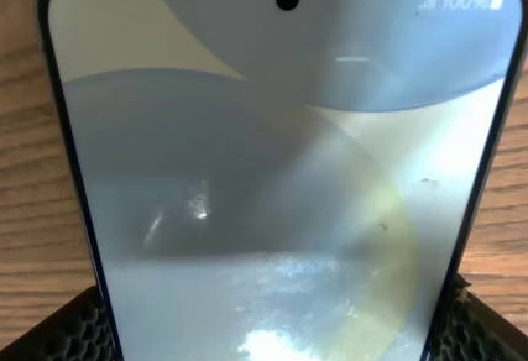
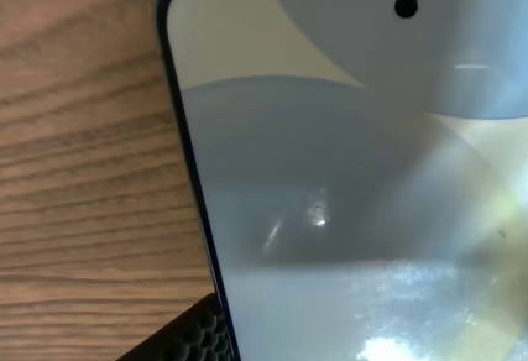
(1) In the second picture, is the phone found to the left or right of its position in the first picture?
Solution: right
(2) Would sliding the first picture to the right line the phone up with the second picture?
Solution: yes
